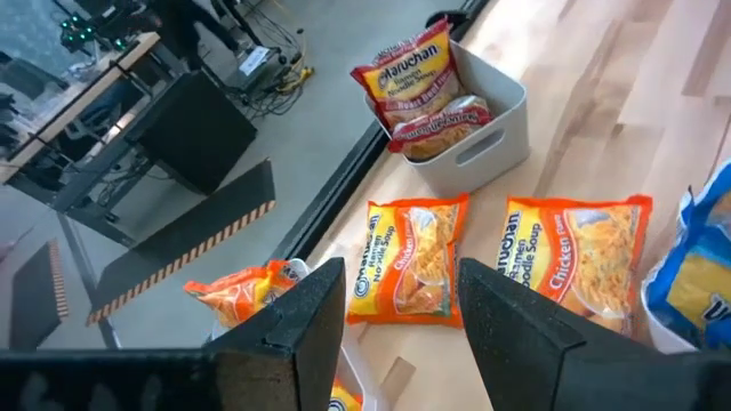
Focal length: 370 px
A hand reaching in from which edge of the photo is less likely to knock the white bin located at (x=493, y=150), right or left?
Answer: left
For the orange noodle packet located at (x=409, y=80) to stay on its side of the gripper but get farther away, must it move left or right in the camera's view?
Answer: right
